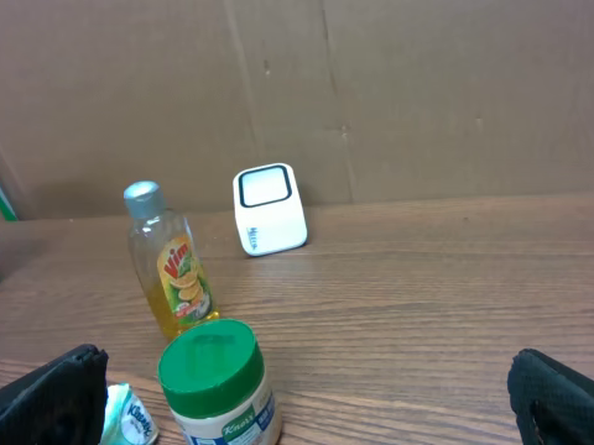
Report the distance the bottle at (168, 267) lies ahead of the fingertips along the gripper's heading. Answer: 24.5 cm
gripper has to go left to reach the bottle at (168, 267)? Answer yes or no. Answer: Yes
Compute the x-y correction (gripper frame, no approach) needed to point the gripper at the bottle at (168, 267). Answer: 13.9 cm to the left, then 12.2 cm down
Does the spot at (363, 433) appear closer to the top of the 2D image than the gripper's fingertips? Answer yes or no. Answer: No
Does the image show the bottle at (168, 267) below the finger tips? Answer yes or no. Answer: No
